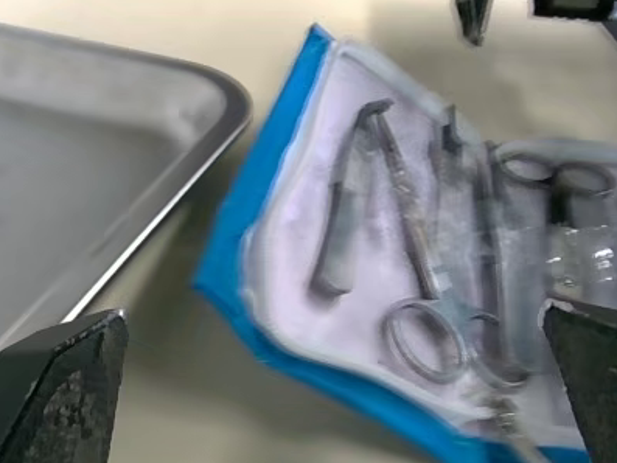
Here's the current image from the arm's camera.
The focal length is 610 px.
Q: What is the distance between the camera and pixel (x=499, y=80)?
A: 352 millimetres from the camera.
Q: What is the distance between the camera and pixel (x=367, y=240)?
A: 182 millimetres from the camera.
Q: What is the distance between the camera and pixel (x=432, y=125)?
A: 251 millimetres from the camera.
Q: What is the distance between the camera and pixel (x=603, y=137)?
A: 308 millimetres from the camera.
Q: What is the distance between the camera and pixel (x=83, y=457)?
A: 76 millimetres from the camera.
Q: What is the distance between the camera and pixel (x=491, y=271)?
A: 196 millimetres from the camera.
